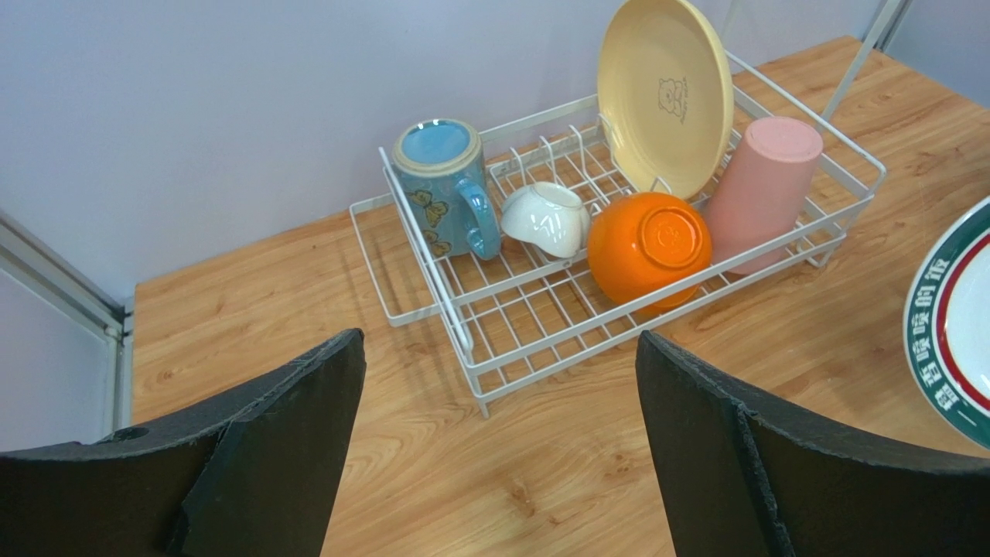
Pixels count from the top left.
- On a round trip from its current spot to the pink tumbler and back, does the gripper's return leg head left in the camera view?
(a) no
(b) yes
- b
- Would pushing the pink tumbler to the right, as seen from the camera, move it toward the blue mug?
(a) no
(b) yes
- a
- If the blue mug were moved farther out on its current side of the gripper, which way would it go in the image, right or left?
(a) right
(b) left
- b
